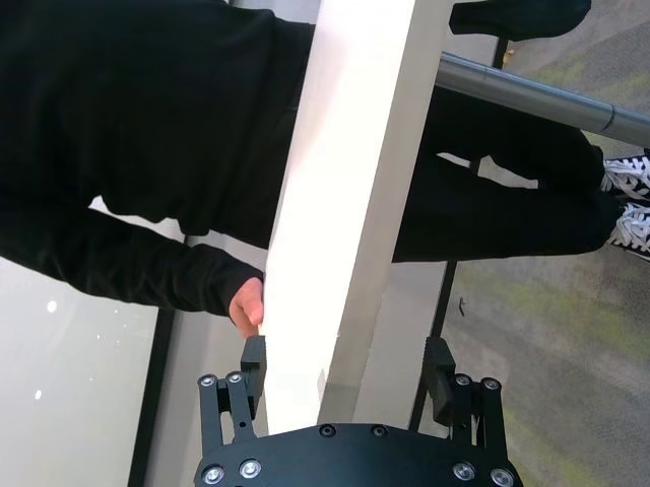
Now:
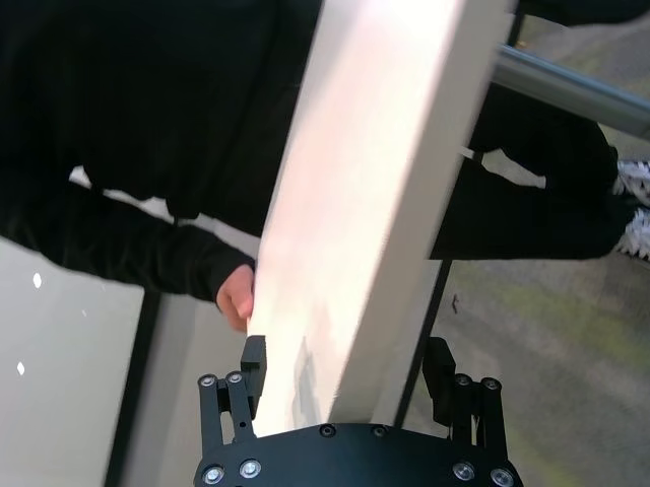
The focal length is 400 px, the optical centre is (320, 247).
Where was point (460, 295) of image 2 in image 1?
[466, 298]
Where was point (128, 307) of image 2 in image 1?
[143, 324]
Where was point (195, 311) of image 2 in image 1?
[209, 325]
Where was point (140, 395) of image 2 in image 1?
[158, 409]
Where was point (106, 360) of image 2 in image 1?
[124, 376]
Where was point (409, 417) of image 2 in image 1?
[423, 421]
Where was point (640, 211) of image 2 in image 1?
[629, 205]
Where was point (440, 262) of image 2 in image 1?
[443, 264]
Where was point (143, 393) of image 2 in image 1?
[161, 407]
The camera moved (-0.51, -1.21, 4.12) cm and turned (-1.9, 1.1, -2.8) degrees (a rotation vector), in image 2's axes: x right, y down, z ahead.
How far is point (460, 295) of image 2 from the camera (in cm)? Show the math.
In image 1: (466, 298)
Lens distortion: small
Without the rotation = (466, 298) rotated by (1.9, -1.1, 2.8) degrees = (454, 291)
Shift in x = 454 - 460 = -6 px, too small to triangulate
Depth ≈ 143.3 cm
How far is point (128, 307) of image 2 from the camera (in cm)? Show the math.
In image 1: (143, 324)
Lens distortion: small
Without the rotation = (143, 324) rotated by (1.9, -1.1, 2.8) degrees = (131, 302)
Shift in y = 302 - 307 = -5 px, too small to triangulate
Depth ≈ 131.7 cm
